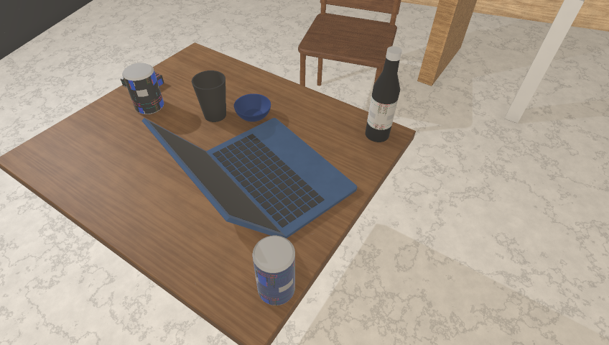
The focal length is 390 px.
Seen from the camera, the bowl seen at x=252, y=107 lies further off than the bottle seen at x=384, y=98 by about 167 mm.
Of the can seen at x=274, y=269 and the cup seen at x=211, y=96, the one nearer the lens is the can.
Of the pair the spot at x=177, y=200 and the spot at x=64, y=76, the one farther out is the spot at x=64, y=76.
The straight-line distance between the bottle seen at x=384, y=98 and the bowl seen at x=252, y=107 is 355 mm.
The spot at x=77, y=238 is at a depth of 1668 mm.
